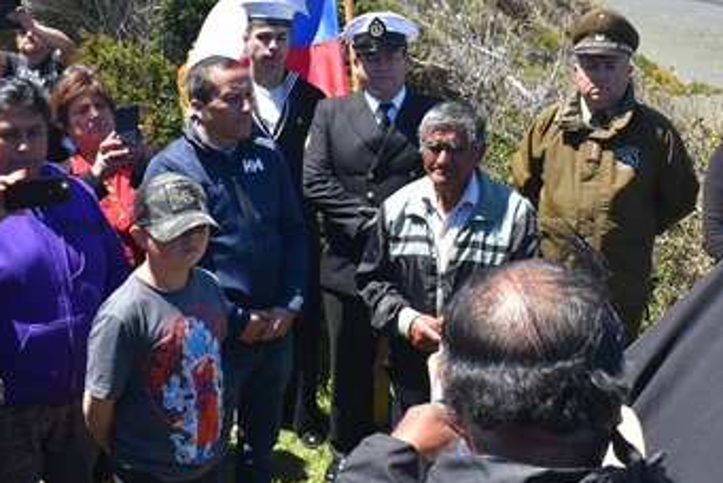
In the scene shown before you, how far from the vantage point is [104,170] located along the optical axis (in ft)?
14.4

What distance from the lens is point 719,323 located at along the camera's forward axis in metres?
2.38

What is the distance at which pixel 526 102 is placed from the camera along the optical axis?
834cm

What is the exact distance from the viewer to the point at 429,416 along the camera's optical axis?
6.14 ft

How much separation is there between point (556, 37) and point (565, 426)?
33.1 ft

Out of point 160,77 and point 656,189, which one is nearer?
point 656,189

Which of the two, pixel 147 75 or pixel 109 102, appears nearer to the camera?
pixel 109 102

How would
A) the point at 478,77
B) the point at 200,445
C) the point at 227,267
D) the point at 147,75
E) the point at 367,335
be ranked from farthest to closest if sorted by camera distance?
1. the point at 478,77
2. the point at 147,75
3. the point at 367,335
4. the point at 227,267
5. the point at 200,445

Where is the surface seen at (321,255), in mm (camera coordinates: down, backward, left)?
(75, -5441, 230)

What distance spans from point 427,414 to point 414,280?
2.12 meters

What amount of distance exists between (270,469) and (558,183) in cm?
191

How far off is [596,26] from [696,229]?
7.37ft

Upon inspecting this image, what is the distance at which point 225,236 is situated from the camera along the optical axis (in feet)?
13.5

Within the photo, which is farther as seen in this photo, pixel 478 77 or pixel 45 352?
pixel 478 77

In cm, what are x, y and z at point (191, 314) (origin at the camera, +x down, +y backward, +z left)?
(26, -342, 61)

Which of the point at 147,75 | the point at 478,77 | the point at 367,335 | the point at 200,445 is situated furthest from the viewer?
the point at 478,77

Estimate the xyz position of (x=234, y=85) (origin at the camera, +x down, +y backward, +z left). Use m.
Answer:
(-0.68, -4.08, 0.55)

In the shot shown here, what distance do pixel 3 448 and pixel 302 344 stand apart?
2.35 metres

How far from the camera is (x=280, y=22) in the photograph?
17.3 ft

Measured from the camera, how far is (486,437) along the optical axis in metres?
1.70

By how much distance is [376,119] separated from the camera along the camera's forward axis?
16.1ft

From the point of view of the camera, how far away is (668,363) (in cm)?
238

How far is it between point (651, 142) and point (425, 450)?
10.1 feet
